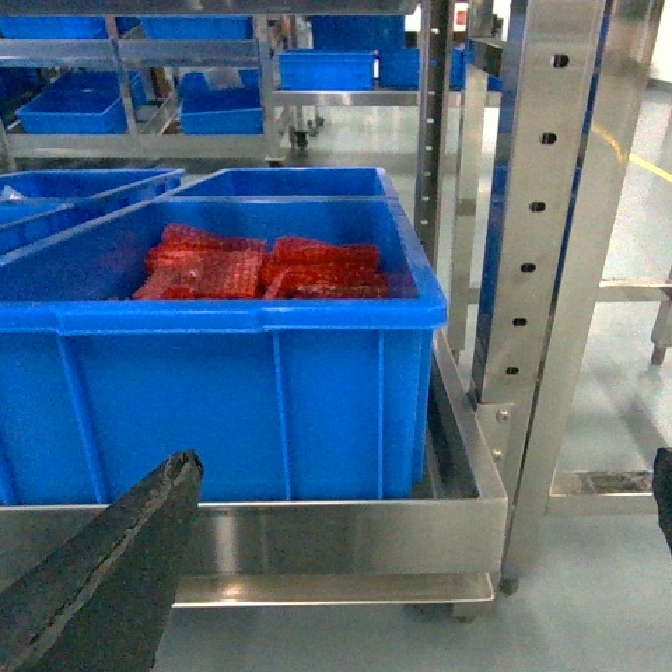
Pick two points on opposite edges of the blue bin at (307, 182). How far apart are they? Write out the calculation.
Real size ≈ 34.1 cm
Endpoints: (198, 181), (391, 184)
Size in pixels = √((391 - 198)² + (184 - 181)²) = 193 px
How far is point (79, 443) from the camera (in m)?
0.383
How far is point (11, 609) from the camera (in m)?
0.064
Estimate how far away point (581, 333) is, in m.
0.533
